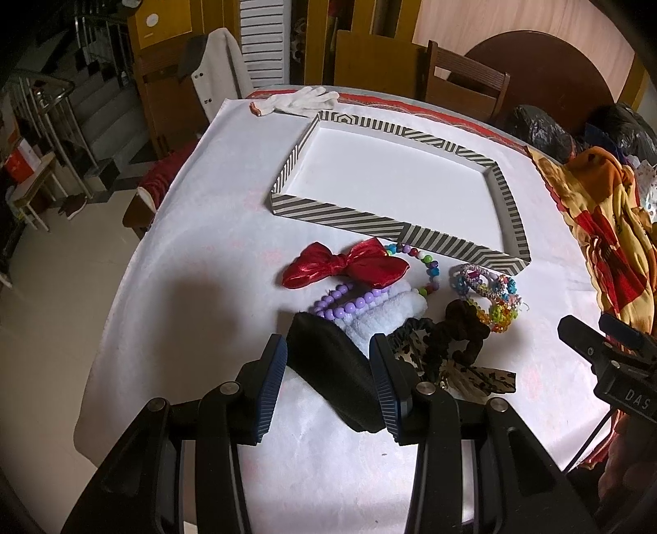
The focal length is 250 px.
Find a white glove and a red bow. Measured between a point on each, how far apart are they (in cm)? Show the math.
White glove: pixel (304, 102), depth: about 43.0 cm
Red bow: pixel (368, 264), depth: about 21.5 cm
Gap in the image plane: about 35.6 cm
Depth gap = 43.0 - 21.5 = 21.5 cm
Total distance = sqrt(gap in the image plane^2 + depth gap^2) = sqrt(35.6^2 + 21.5^2) = 41.6 cm
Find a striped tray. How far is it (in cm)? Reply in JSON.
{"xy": [286, 204], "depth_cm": 26.3}
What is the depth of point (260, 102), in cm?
42.6
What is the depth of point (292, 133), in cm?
37.7
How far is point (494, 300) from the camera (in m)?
0.25
